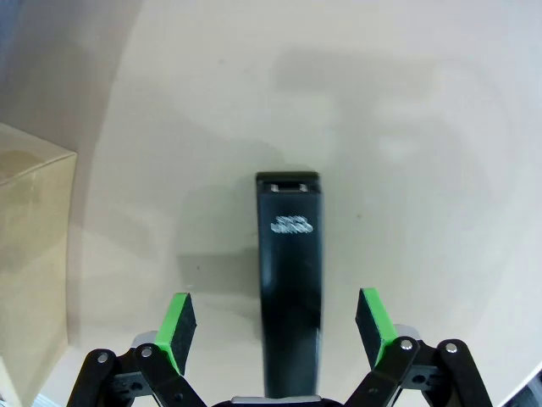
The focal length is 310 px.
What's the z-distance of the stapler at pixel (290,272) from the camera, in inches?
Close to 4.9 in.
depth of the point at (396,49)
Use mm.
131 mm, roughly.
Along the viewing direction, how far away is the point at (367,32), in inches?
About 5.1 in.
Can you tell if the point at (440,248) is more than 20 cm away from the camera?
No
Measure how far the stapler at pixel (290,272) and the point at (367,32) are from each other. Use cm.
Somewhere around 12.0 cm.
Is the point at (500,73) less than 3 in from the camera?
No
